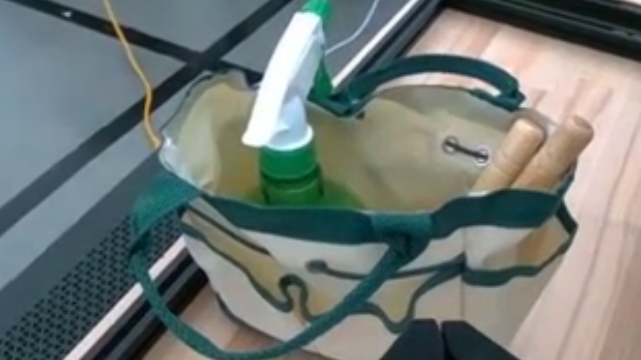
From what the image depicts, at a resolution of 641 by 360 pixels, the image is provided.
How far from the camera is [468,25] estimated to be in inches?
26.73

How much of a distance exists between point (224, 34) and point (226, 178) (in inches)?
78.23

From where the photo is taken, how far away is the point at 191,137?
0.34 meters

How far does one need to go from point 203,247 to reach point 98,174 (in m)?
1.51

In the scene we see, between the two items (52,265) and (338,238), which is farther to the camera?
(52,265)

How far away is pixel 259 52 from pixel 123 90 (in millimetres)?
434

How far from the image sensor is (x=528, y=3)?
683mm

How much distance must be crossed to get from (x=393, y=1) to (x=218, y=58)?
678 mm

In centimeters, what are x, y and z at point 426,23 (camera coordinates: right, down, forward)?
(10.7, -15.4, 67.1)

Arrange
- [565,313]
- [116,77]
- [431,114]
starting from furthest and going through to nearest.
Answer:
[116,77] > [565,313] > [431,114]

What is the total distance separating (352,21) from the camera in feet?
7.62

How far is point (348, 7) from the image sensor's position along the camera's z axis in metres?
2.39

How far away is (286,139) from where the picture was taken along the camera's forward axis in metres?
0.34

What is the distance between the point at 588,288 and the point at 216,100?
271mm

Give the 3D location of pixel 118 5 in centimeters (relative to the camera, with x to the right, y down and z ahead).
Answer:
(-67.8, -58.9, 240.3)

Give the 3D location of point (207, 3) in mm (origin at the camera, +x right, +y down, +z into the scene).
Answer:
(-382, -605, 2415)

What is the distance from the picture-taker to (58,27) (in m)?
2.29

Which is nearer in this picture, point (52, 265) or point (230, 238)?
point (230, 238)

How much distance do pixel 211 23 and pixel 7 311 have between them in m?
1.81

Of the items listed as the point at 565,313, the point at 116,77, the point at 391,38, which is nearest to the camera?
the point at 565,313

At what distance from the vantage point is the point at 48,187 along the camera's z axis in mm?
1741

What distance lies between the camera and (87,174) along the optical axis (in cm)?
177.5

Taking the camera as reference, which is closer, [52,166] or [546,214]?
[546,214]
